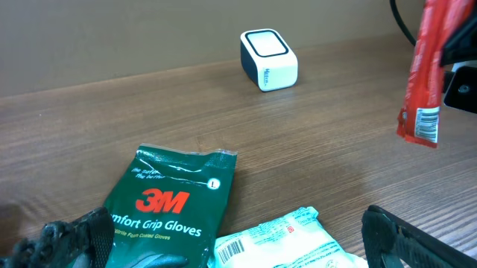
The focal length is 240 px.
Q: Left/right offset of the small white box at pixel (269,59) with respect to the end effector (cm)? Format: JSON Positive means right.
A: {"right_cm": 5.7}
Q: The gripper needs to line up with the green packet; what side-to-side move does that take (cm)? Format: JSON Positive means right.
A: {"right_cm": -7.8}
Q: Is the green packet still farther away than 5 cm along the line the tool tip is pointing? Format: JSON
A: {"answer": true}
